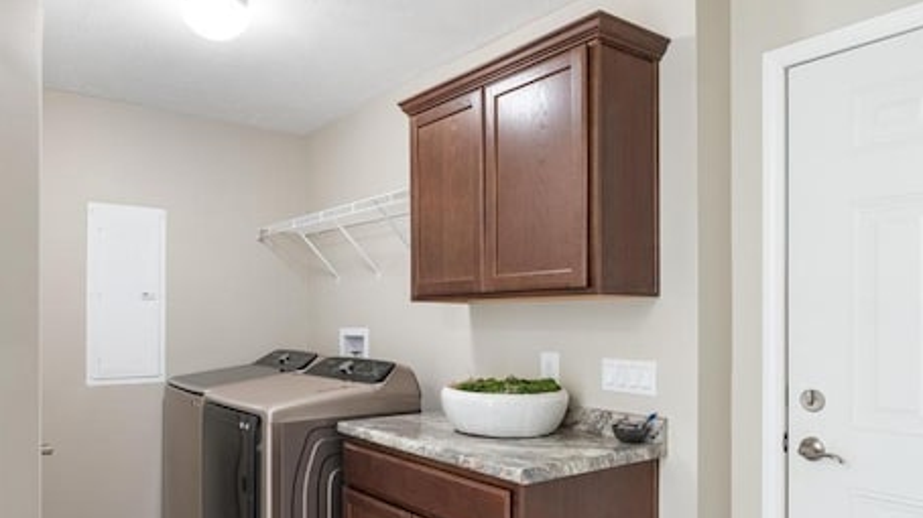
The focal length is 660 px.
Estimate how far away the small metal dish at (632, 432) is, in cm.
203.7
